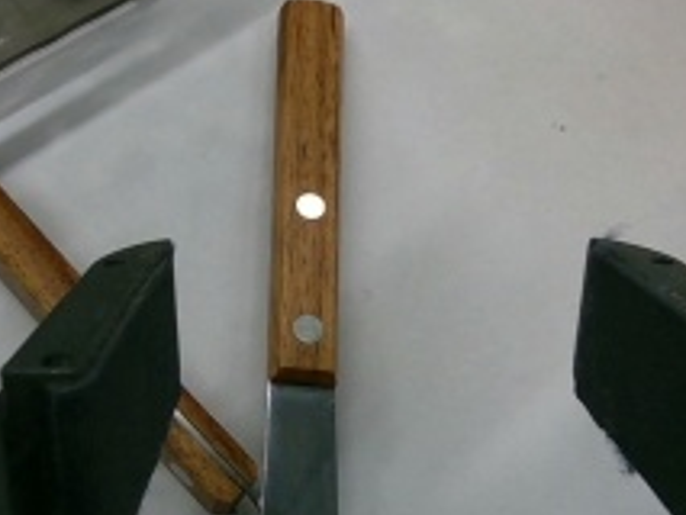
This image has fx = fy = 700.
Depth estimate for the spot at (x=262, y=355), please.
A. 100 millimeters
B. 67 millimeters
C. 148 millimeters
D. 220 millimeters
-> C. 148 millimeters
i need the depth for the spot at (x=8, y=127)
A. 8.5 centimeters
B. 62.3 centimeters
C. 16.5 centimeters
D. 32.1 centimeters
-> C. 16.5 centimeters
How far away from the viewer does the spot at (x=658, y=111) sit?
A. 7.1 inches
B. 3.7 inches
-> A. 7.1 inches
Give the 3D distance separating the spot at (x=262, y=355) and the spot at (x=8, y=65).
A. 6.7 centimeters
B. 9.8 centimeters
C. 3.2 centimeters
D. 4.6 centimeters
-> B. 9.8 centimeters
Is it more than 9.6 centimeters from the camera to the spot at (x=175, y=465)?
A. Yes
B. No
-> A. Yes
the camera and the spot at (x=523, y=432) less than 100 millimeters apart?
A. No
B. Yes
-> A. No
